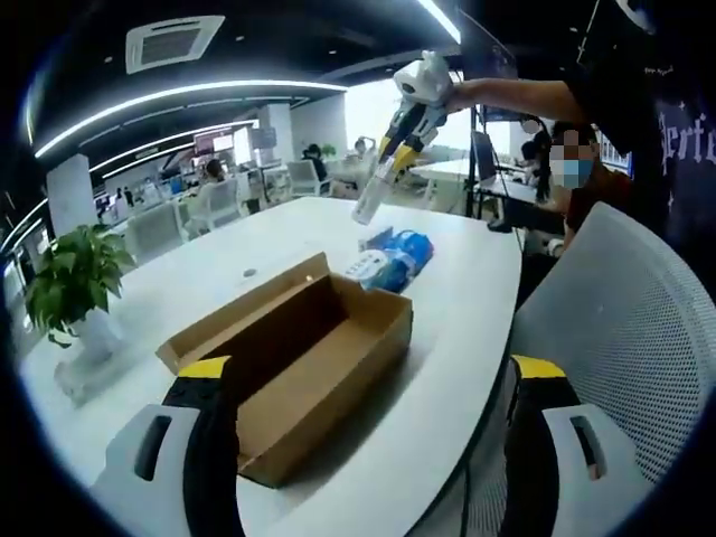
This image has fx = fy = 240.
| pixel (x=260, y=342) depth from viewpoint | 0.3 m |
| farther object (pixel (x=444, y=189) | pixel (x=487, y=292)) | pixel (x=444, y=189) |
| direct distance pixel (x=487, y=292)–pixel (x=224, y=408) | 0.5 m |
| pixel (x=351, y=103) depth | 5.1 m |
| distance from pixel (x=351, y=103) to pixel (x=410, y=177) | 2.6 m |
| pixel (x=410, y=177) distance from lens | 4.6 m |
